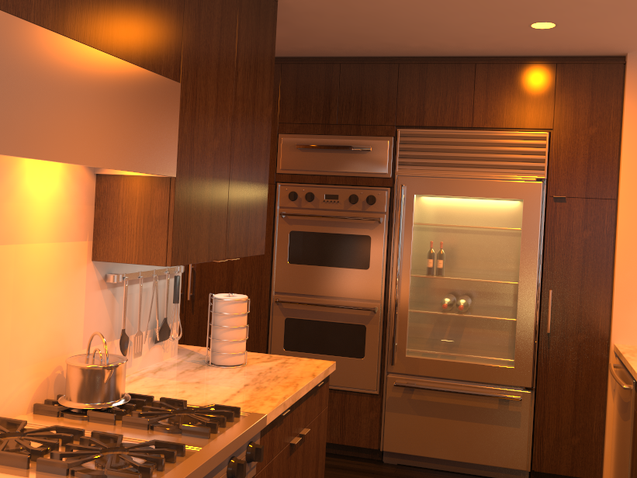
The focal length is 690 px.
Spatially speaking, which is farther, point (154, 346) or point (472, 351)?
point (472, 351)

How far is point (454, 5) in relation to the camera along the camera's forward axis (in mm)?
3194

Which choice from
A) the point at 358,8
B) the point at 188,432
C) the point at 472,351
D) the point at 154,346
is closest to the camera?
the point at 188,432

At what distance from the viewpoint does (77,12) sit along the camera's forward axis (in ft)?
5.86

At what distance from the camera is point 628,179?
3.88 meters

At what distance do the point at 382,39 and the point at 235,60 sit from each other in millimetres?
1427

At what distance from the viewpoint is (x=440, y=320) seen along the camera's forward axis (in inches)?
167

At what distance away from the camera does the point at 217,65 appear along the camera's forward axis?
259 centimetres

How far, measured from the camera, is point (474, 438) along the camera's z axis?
13.7 ft

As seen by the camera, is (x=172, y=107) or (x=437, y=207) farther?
(x=437, y=207)

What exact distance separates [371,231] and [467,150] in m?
0.78

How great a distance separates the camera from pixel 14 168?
205cm

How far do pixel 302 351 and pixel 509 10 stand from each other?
2.44m

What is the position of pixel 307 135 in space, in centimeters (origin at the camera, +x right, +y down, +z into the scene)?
(-7, -67, 445)

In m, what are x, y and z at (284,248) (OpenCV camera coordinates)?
(-0.22, 0.06, 4.51)

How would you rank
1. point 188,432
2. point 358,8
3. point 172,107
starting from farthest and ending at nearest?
point 358,8 → point 172,107 → point 188,432

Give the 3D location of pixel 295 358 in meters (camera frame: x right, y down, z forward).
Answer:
(-0.10, 0.54, 3.14)

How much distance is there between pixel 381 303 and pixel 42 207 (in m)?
2.57

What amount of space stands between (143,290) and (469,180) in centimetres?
219

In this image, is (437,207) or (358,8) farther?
(437,207)

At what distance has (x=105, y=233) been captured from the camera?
7.95 ft

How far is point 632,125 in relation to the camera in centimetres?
386

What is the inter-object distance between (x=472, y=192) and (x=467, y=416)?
1364 mm
